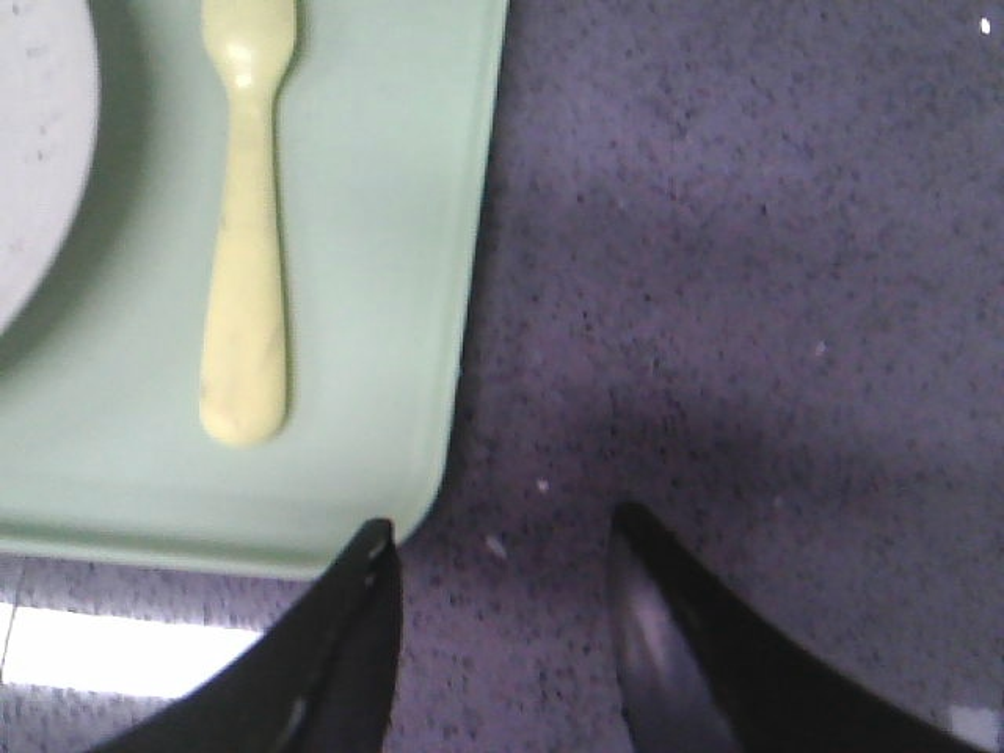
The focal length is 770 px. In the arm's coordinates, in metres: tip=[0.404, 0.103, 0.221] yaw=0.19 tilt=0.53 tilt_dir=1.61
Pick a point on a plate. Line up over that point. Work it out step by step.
Plate: at (47, 38)
Where the gripper would land: (481, 532)
Gap right in the image ≈ -0.118 m
Gap up in the image ≈ 0.137 m
Image right, in the arm's axes = (cos(yaw), sin(yaw)) = (cos(0.19), sin(0.19)) = (0.982, 0.189)
Image up, in the arm's axes = (-sin(yaw), cos(yaw)) = (-0.189, 0.982)
Move = gap right * image right + gap up * image up = -0.118 * (0.982, 0.189) + 0.137 * (-0.189, 0.982) = (-0.142, 0.112) m
Goal = tip + move = (0.404, 0.103) + (-0.142, 0.112) = (0.262, 0.215) m
Length of the move = sqrt((-0.142)^2 + 0.112^2) = 0.181 m
Lined up before the move (within 0.02 m)? 0.181 >= 0.02, so no
